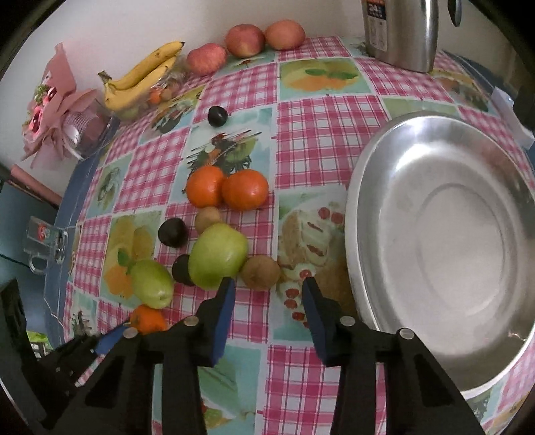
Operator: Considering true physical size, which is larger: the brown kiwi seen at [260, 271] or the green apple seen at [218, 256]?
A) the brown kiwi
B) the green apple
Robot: B
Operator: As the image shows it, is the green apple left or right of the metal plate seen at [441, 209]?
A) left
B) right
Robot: A
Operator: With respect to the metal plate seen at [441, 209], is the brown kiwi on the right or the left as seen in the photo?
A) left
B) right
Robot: A
